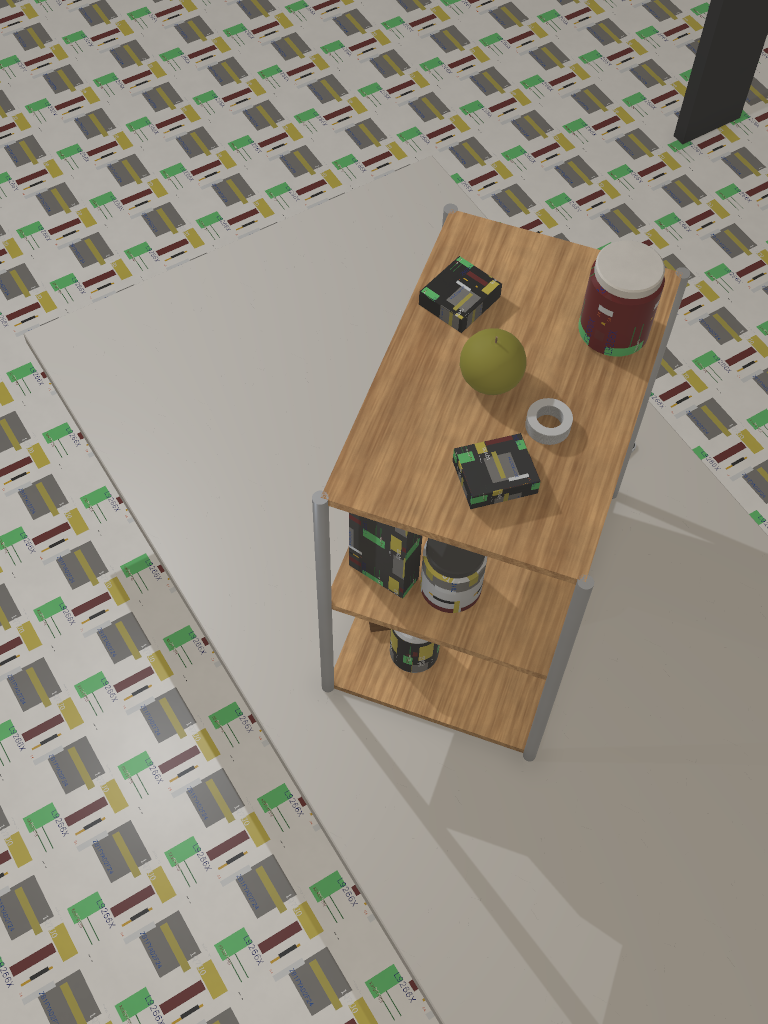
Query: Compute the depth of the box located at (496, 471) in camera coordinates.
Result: 148 centimeters
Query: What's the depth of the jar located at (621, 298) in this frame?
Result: 151 centimeters
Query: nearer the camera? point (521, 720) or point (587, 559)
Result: point (587, 559)
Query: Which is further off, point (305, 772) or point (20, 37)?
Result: point (20, 37)
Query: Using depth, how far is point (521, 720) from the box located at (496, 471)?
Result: 56 centimeters
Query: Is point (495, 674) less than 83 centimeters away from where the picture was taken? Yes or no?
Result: no
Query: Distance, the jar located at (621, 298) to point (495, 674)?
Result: 67 centimeters
